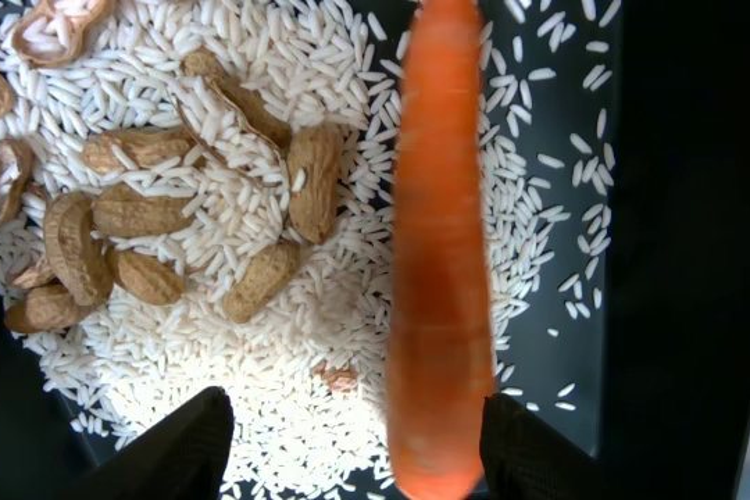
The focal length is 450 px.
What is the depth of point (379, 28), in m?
0.104
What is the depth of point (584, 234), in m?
0.126
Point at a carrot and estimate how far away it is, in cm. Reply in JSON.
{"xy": [438, 377], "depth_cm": 11.0}
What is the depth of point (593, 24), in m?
0.106
